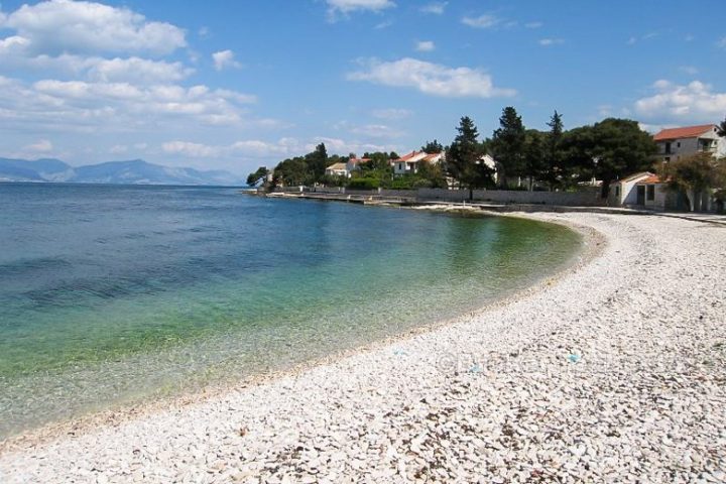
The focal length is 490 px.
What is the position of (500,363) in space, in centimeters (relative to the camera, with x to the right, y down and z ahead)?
(283, 250, 1005)

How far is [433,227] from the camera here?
4816 cm

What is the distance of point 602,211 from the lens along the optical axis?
54.4m

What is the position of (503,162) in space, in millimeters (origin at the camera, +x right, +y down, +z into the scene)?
(22419, -12616, 77875)

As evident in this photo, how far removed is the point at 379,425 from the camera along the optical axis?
741 cm

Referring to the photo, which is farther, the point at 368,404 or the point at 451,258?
the point at 451,258

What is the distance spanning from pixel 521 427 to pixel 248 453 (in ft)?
12.8

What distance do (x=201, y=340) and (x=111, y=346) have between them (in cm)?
226

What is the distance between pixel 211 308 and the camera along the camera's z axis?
16891mm

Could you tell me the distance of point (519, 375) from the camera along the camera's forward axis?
9.19 metres

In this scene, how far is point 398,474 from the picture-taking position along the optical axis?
6027 millimetres

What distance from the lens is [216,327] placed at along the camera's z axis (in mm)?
14656

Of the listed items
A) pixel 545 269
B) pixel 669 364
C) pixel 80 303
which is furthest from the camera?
pixel 545 269

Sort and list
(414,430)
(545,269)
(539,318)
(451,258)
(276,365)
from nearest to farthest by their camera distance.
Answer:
1. (414,430)
2. (276,365)
3. (539,318)
4. (545,269)
5. (451,258)

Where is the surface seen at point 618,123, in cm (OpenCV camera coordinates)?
(3284, -1522, 6278)

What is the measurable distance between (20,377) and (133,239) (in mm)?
28800

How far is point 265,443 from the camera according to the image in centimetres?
703

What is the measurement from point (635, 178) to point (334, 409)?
60.6 metres

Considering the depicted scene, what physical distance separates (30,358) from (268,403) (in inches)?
280

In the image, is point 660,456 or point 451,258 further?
point 451,258

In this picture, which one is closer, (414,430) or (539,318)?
(414,430)

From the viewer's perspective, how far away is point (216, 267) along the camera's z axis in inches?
992

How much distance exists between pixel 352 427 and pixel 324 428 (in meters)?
0.44
